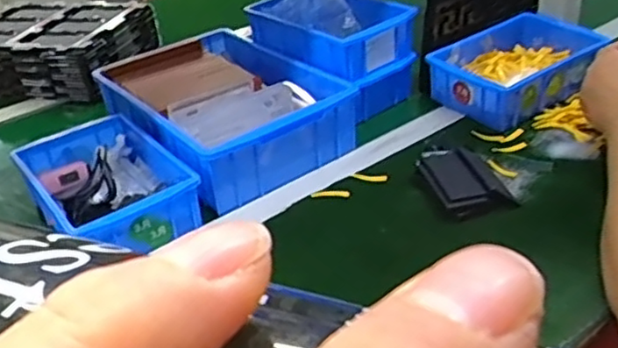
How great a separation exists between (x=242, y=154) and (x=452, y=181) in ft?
0.733

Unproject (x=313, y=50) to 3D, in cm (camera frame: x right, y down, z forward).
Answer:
(0.6, -15.9, 84.4)

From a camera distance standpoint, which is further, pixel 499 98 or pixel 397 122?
pixel 397 122

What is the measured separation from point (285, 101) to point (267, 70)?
0.431 ft

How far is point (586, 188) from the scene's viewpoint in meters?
0.705

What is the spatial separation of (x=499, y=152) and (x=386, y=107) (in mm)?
200

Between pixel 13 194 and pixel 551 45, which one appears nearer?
pixel 13 194

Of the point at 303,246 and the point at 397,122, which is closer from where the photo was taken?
the point at 303,246

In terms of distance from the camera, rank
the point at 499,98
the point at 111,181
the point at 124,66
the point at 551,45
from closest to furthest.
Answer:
the point at 111,181 < the point at 499,98 < the point at 124,66 < the point at 551,45

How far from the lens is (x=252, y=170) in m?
0.724

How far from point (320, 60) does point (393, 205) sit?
23.7cm

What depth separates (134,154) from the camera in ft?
2.578

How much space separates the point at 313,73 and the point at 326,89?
0.027 metres

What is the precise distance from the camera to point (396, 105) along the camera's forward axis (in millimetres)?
948

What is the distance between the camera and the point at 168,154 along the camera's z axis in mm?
709

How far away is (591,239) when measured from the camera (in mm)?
621

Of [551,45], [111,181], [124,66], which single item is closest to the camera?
[111,181]

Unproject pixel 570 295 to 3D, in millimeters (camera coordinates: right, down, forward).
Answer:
(224, 104, 566)

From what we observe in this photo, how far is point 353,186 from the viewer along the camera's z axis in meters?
0.741

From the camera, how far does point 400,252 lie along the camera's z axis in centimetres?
63.6

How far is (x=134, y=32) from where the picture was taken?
3.641 feet

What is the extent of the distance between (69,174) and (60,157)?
2.3cm

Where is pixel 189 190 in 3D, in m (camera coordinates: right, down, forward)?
(-0.119, 0.017, 0.658)
